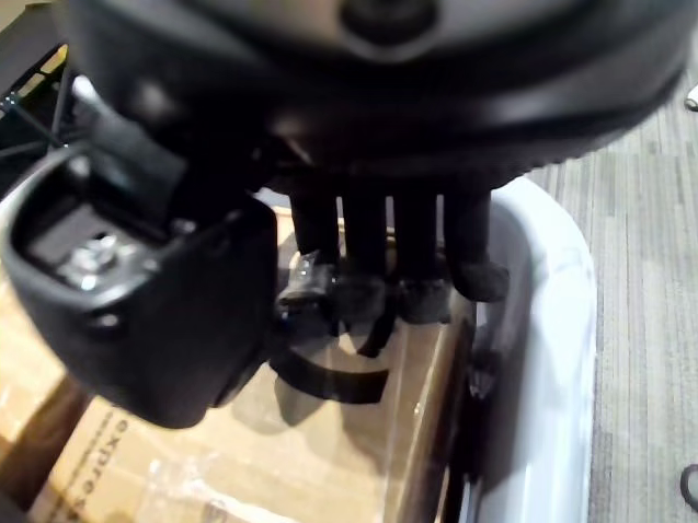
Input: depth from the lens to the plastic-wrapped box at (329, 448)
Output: 0.118 meters
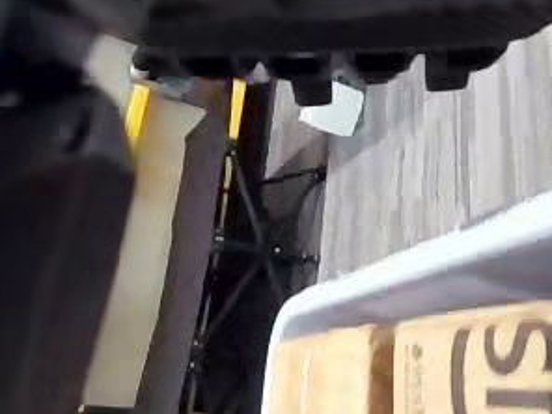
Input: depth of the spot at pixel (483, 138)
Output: 1.220 meters
